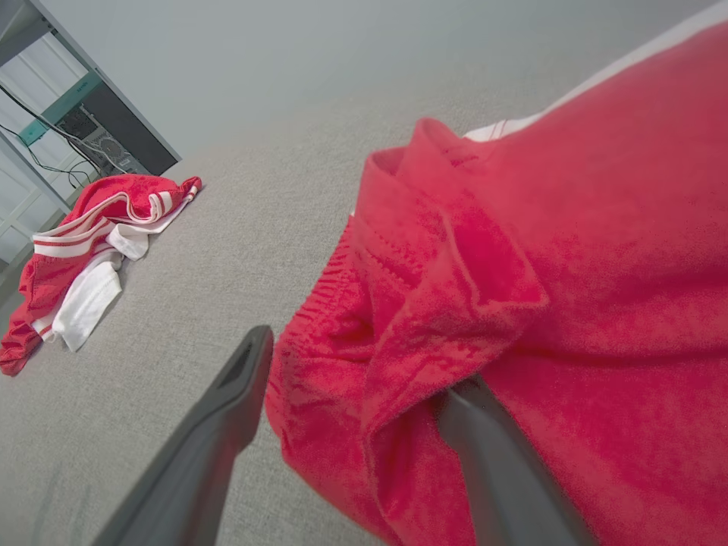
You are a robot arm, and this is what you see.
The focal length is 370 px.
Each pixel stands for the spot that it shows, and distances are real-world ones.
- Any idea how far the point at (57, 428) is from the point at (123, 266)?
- A straight line from the point at (57, 428) to the point at (123, 266) would be 150 millimetres long.
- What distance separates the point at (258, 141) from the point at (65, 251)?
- As the crow flies, the point at (258, 141) to the point at (65, 251) is 200 millimetres.
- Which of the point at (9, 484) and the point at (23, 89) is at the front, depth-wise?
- Comparing the point at (9, 484) and the point at (23, 89), the smaller distance from the camera belongs to the point at (9, 484).
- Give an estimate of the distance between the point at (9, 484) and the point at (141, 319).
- The distance separating the point at (9, 484) and the point at (141, 319) is roughly 146 millimetres.
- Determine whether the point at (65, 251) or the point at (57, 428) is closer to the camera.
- Between the point at (65, 251) and the point at (57, 428), the lens is nearest to the point at (57, 428).
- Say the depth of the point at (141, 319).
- The distance from the camera to the point at (141, 319) comes out to 270 millimetres.
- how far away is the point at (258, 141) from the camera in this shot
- From the viewpoint of this photo, the point at (258, 141) is 375 millimetres away.
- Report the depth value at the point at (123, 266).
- The depth of the point at (123, 266) is 341 millimetres.
